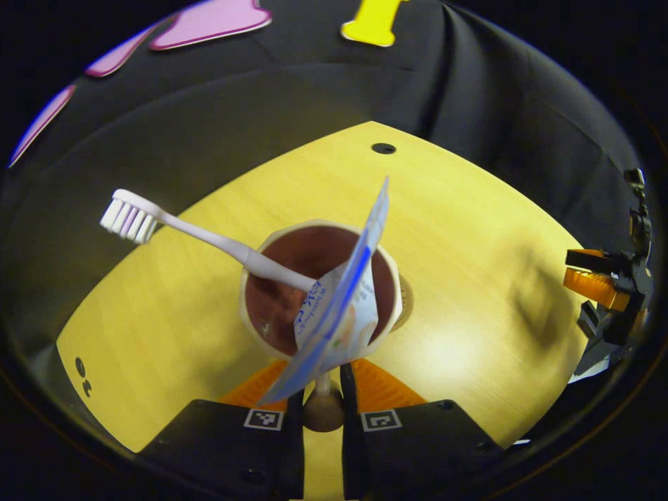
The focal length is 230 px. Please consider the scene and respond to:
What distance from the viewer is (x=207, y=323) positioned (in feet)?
0.747

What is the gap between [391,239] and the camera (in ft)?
0.967

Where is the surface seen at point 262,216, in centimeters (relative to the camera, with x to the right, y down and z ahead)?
(-10.7, -5.9, 32.0)

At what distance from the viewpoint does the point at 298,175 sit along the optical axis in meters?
0.373

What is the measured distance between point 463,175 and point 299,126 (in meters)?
0.341

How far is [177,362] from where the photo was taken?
19.5cm

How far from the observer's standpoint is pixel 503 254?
0.272m

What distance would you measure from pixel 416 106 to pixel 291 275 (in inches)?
29.49

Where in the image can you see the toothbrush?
(208, 240)

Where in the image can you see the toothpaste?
(339, 299)

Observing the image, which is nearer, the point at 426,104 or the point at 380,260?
the point at 380,260

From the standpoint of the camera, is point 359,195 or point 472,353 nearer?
point 472,353

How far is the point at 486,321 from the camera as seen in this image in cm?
22.5

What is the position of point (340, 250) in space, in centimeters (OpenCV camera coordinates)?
(0.4, 0.0, 13.3)

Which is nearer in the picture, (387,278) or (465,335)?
(387,278)

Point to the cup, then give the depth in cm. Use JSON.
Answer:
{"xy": [319, 236], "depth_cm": 12.6}

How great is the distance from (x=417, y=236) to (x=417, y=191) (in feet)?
0.368

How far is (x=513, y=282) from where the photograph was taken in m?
0.247

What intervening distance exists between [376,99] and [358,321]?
590 millimetres

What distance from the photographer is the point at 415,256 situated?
28.0 cm
